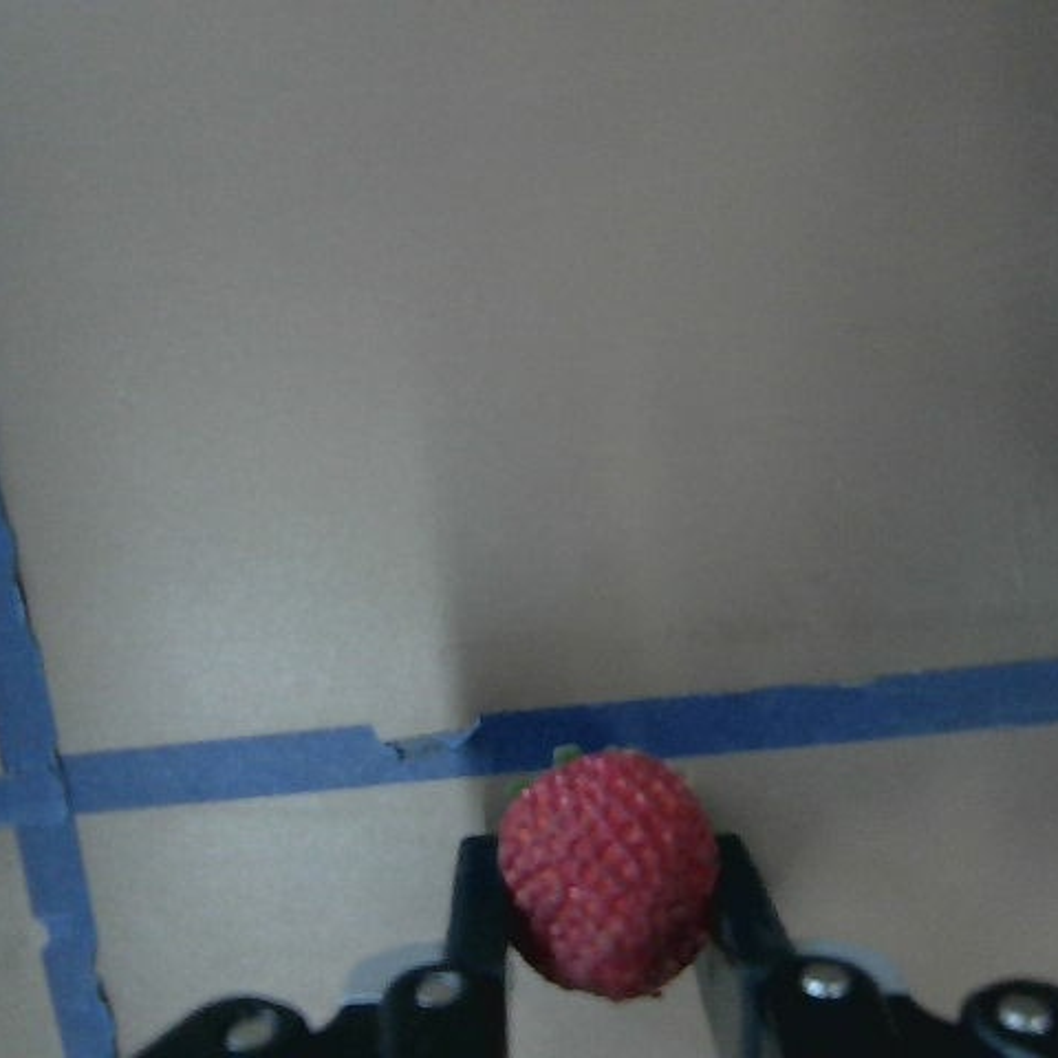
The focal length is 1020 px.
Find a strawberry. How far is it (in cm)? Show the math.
Location: (605, 838)
Edges: (589, 756), (634, 996)
Span in the image = sqrt((634 - 589)^2 + (996 - 756)^2) = 244 px
Actual span: about 3.1 cm
Depth = focal length * actual span / span in the image = 1020 * 3.1 / 244 = 13.0 cm
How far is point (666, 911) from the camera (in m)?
0.13
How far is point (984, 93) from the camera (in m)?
0.14
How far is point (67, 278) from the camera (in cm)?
14.6
